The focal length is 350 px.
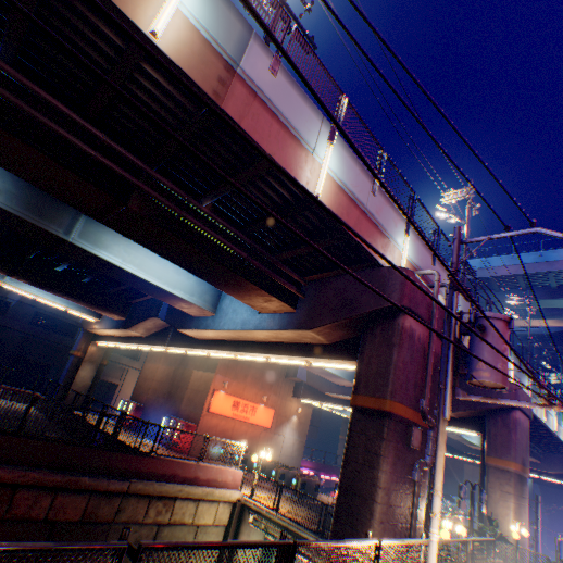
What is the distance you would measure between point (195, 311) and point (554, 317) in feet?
141

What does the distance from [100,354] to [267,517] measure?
2415cm

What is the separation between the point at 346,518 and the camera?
31.2 feet

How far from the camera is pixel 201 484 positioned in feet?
51.0

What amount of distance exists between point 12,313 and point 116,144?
3845cm

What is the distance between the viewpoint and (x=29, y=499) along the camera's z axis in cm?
1089

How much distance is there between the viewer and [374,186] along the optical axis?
464 inches

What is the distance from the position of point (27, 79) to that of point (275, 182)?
19.9 feet

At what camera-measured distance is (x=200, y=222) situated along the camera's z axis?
1084 cm

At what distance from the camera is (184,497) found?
48.2ft

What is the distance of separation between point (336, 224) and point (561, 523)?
109751mm

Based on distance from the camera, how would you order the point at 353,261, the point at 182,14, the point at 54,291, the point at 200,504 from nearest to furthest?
1. the point at 182,14
2. the point at 353,261
3. the point at 200,504
4. the point at 54,291

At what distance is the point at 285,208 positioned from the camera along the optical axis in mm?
10451

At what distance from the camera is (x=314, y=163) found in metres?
9.60

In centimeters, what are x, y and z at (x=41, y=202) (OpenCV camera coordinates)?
(-872, -286, 1243)

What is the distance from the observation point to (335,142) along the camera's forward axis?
10.4 metres

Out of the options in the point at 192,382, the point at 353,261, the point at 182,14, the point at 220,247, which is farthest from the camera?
the point at 192,382

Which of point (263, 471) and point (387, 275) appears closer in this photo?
point (387, 275)

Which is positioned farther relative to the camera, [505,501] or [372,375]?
[505,501]

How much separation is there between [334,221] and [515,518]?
1904 cm

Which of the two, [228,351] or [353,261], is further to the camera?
[228,351]

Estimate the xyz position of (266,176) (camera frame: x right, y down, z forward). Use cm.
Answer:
(-41, -285, 951)

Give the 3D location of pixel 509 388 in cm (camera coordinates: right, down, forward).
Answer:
(1282, 605, 1992)
